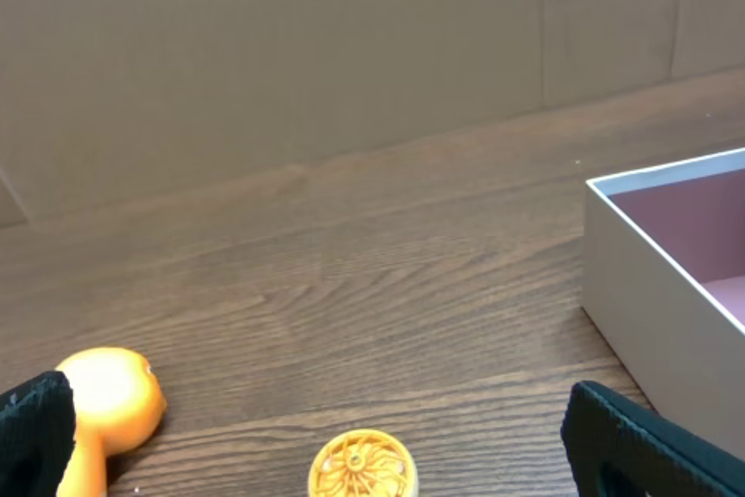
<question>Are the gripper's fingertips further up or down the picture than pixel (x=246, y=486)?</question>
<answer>The gripper's fingertips are further up in the picture.</answer>
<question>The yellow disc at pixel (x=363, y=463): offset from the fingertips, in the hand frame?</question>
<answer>It's 1.9 centimetres to the right, 13.5 centimetres down and 9.1 centimetres forward.</answer>
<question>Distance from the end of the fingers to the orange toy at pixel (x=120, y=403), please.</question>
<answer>Around 22.6 centimetres, I'd say.</answer>
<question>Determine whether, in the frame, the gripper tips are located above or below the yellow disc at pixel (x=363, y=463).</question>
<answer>The gripper tips appear above the yellow disc at pixel (x=363, y=463) in the frame.</answer>
